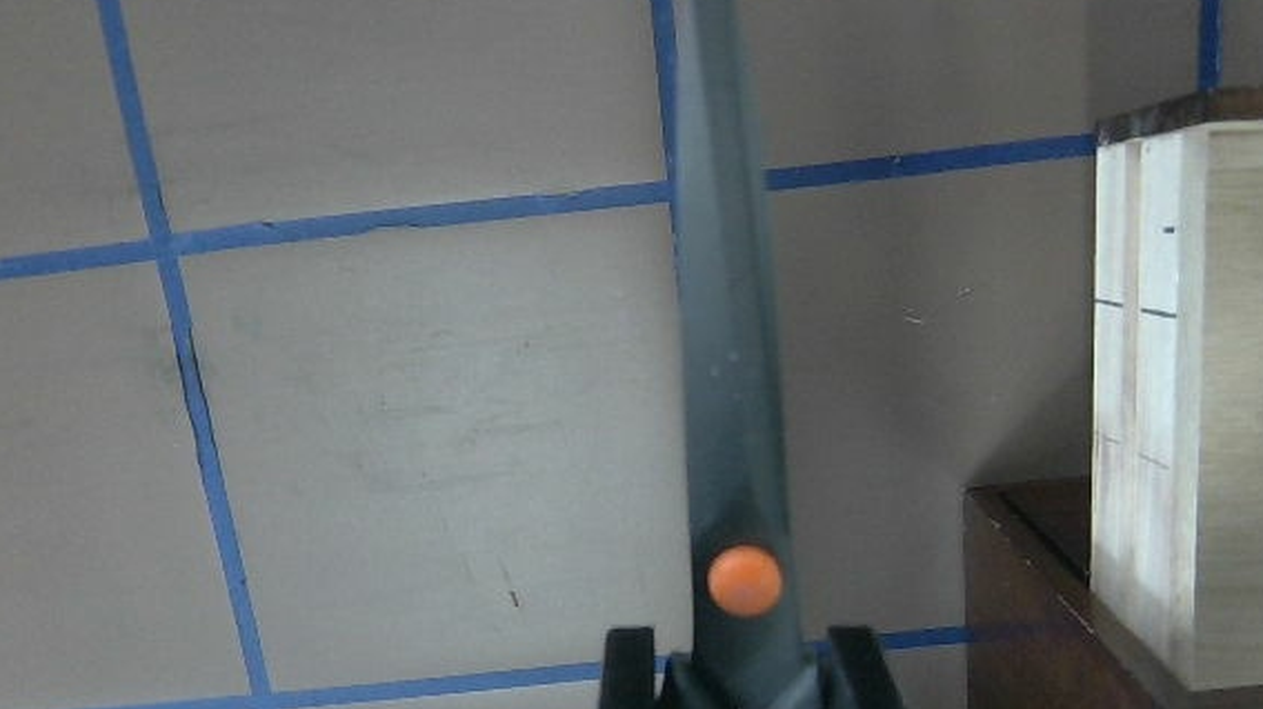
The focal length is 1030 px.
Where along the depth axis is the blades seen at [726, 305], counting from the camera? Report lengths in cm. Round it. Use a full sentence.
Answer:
Seen from the camera, the blades seen at [726, 305] lies at a depth of 13 cm.
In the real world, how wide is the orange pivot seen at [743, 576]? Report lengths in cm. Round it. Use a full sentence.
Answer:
The orange pivot seen at [743, 576] measures 1 cm across.
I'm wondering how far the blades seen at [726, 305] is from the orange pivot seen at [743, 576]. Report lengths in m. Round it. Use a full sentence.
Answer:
The estimated distance from the blades seen at [726, 305] to the orange pivot seen at [743, 576] is 0.04 m.
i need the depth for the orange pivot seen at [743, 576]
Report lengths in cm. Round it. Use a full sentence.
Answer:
The camera is separated from the orange pivot seen at [743, 576] by 14 cm.
